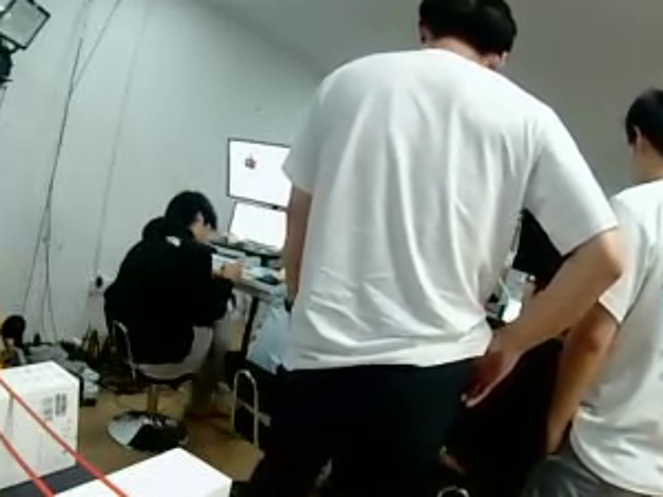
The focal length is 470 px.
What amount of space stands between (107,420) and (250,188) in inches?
59.30

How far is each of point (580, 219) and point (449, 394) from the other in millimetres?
374

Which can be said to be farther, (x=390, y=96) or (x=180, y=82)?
(x=180, y=82)

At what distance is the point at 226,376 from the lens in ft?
4.789

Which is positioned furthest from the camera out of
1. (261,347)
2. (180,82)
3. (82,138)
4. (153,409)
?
(180,82)

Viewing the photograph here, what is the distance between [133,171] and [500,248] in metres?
2.753

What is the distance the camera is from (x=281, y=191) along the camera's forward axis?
2590 millimetres

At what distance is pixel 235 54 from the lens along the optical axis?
3588mm

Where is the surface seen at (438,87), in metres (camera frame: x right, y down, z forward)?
(0.187, -0.274, 0.738)

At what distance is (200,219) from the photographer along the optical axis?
6.204 ft

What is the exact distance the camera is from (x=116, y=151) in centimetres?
277.3

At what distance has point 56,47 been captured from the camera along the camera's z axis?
223.0 centimetres

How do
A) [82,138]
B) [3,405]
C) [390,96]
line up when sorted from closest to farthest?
[3,405] < [390,96] < [82,138]

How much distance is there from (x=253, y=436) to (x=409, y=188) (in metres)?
1.027

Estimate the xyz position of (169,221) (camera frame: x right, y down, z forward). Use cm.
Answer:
(-63.2, -12.0, 177.3)

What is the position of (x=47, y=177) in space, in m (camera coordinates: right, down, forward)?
(-1.605, -0.501, 2.360)

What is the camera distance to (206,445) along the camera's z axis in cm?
198.8

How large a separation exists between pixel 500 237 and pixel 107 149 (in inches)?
104.59

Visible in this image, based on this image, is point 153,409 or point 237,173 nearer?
point 153,409

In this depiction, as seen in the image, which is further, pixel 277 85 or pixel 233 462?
pixel 277 85

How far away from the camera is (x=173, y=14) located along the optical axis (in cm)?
295.2

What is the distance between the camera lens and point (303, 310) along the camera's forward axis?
0.793 m

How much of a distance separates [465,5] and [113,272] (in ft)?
9.267
